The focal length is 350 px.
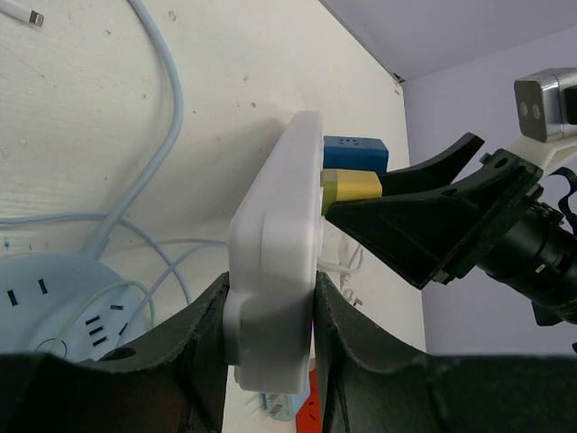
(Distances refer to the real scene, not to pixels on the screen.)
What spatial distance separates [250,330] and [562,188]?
2.580 ft

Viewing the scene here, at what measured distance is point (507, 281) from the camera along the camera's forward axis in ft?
0.81

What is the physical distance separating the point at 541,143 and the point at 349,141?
0.15 metres

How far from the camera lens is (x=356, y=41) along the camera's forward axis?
2.024ft

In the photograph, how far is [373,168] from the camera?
31.4cm

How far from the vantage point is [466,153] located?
269mm

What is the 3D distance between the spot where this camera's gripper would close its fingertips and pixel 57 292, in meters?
0.12

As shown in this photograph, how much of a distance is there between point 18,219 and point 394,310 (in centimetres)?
57.6

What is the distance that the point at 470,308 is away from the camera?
2.523 ft

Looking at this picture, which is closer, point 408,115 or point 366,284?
point 366,284

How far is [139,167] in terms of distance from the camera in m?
0.25

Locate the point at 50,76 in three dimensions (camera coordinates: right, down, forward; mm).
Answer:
(-147, -86, 209)

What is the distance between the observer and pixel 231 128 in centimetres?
33.2

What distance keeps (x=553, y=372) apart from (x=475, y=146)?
0.27 m

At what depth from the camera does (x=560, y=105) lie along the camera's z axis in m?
0.21

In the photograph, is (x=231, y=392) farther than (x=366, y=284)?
No

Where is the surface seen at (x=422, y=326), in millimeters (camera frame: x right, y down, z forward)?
(278, 231, 759)

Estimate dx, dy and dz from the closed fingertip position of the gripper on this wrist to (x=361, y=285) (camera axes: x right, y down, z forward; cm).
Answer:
(10.8, 7.4, 37.7)

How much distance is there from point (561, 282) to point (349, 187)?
15.7 cm

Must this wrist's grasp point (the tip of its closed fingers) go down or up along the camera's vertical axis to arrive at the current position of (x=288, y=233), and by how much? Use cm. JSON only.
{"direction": "up", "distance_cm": 2.0}

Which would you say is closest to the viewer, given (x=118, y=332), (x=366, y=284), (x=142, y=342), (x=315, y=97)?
(x=142, y=342)

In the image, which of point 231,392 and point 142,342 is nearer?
point 142,342

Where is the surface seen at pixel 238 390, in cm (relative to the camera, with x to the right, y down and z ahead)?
(-4.9, 15.0, 30.7)

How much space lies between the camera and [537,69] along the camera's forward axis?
71.5cm

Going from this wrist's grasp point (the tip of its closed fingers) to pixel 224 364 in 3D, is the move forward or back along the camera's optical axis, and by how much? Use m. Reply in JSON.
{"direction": "back", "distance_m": 0.030}

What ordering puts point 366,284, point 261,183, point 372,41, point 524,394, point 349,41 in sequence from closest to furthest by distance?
1. point 524,394
2. point 261,183
3. point 366,284
4. point 349,41
5. point 372,41

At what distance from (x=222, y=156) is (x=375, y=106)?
430 millimetres
